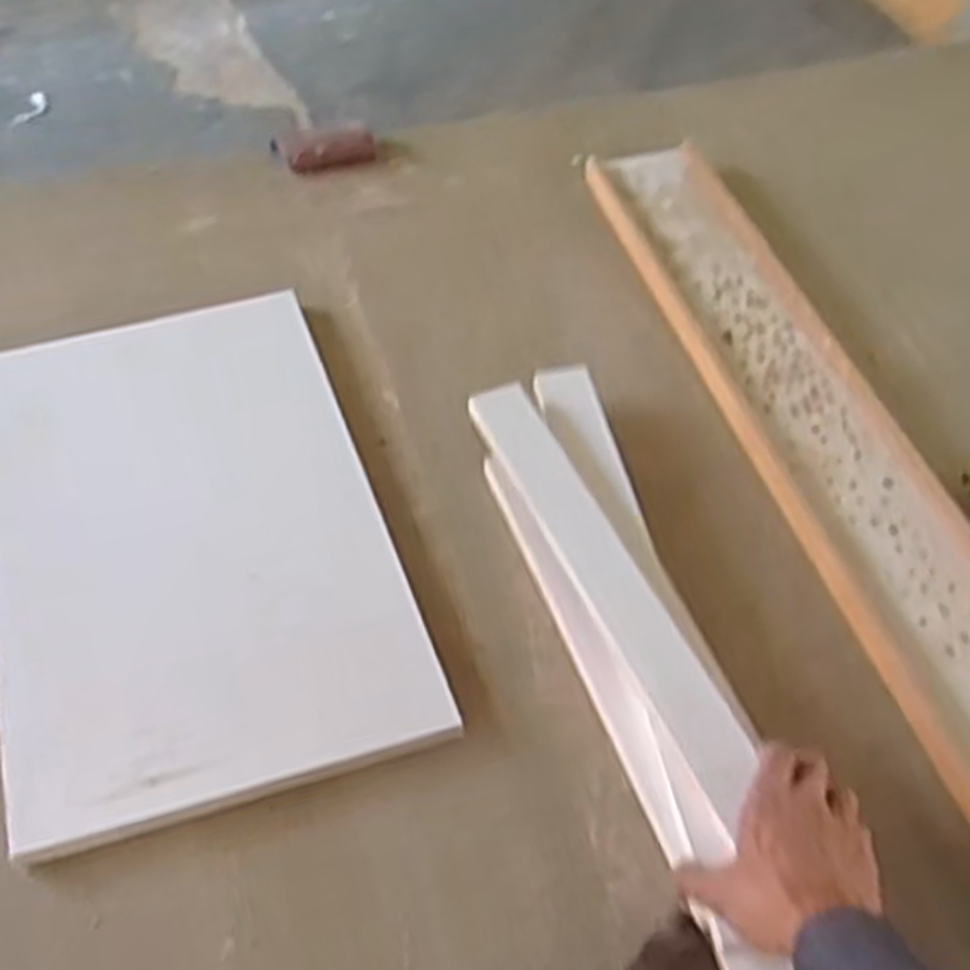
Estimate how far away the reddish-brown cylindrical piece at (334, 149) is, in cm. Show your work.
Edge pixels: (281, 156), (378, 140)
Real size ≈ 10.8 cm
Size in the image = √((378 - 281)² + (156 - 140)²) = 98 px
Focal length ≈ 1090 px
Distance = focal length · real size / size in the image = 1090 · 10.8 / 98 = 120.1 cm
